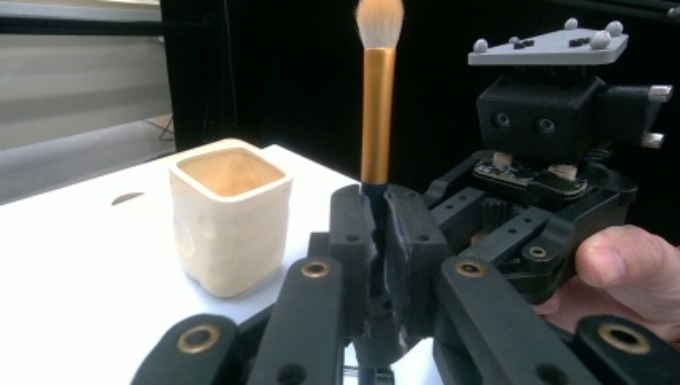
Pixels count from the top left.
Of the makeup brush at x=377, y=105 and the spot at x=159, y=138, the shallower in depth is the makeup brush at x=377, y=105.
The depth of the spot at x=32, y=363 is 23.8 cm.
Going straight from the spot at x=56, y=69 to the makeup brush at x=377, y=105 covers 157.6 cm.
